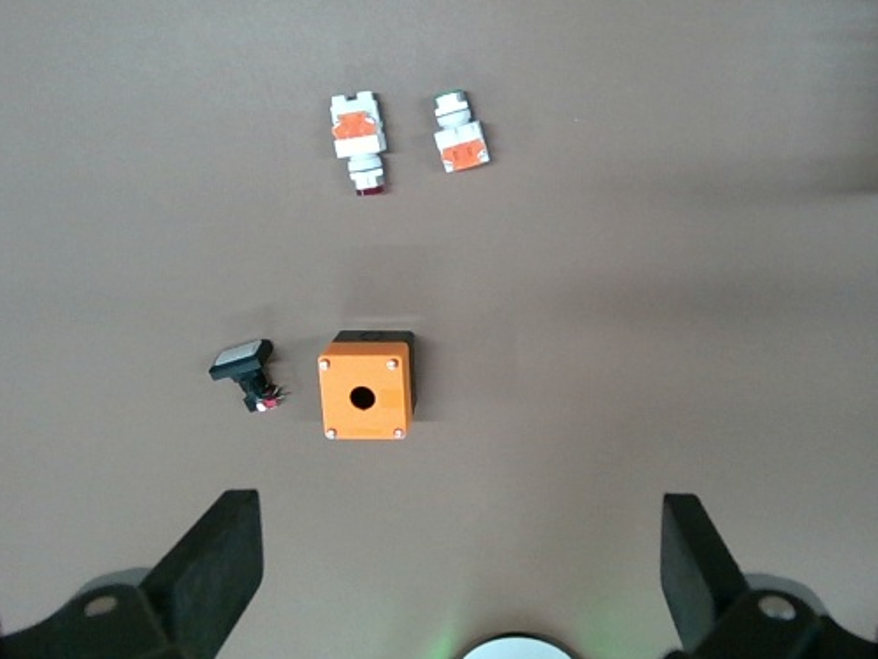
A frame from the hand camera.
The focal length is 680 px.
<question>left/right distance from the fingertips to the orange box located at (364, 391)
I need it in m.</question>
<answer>0.112 to the left</answer>
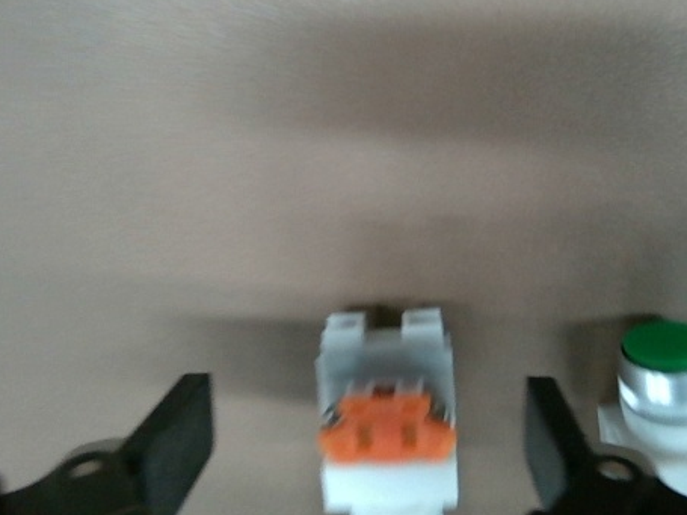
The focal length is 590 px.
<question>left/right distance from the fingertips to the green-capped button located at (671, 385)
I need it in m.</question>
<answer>0.081 to the right</answer>
